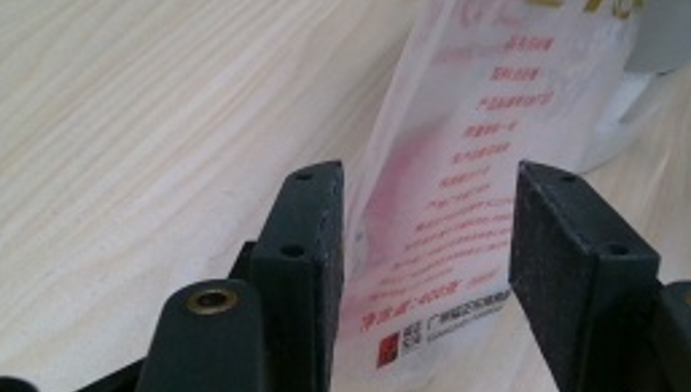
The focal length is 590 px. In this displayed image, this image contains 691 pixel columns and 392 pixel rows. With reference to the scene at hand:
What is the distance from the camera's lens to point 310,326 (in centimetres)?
8.0

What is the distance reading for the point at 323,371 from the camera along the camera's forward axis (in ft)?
0.28

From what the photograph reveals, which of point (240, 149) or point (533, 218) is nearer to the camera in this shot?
point (533, 218)

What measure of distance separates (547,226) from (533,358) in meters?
0.14

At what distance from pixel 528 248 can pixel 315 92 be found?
0.19 meters

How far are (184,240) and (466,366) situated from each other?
0.12m

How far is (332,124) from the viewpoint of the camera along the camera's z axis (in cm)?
27.1

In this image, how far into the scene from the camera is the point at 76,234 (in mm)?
227

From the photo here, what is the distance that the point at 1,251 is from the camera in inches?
8.71

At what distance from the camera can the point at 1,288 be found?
21.3 centimetres

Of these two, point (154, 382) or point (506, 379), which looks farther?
point (506, 379)

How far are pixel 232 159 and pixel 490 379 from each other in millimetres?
138

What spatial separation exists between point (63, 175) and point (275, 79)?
102 mm

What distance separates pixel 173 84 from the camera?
10.87 inches

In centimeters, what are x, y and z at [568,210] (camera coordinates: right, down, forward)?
(3.6, 0.2, 9.0)

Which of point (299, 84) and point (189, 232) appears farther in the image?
point (299, 84)

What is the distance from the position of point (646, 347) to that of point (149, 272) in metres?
0.18

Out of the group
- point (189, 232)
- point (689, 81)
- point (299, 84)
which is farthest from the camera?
point (689, 81)

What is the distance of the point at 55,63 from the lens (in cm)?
27.7

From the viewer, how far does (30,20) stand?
29.2cm

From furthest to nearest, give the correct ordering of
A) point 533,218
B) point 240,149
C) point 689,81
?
1. point 689,81
2. point 240,149
3. point 533,218

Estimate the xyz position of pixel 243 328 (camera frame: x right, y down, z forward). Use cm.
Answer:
(-1.2, 1.6, 7.0)

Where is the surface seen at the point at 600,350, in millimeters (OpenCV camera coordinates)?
(37, 22, 81)
